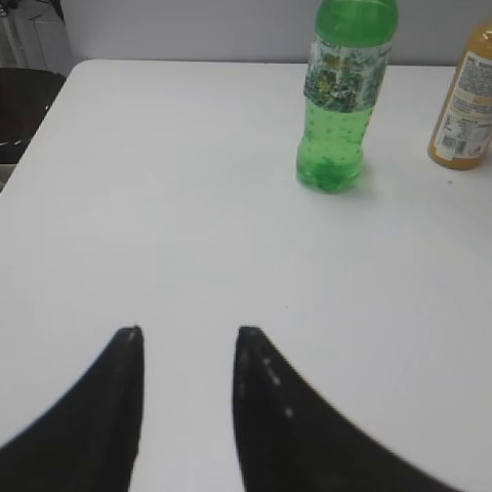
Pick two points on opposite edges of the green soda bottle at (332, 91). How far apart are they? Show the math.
True size ≈ 5.9 cm
Edges: (303, 86), (376, 99)
Size in pixels = √((376 - 303)² + (99 - 86)²) = 74 px
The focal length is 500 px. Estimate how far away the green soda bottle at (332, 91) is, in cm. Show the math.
Distance from the camera = focal length × true size / size in pixels = 500 × 5.9 / 74 = 39.9 cm
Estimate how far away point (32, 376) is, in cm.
36.3
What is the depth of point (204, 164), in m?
0.514
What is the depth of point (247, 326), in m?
0.382
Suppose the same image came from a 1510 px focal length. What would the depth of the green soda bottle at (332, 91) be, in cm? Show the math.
Distance from the camera = focal length × true size / size in pixels = 1510 × 5.9 / 74 = 120.4 cm
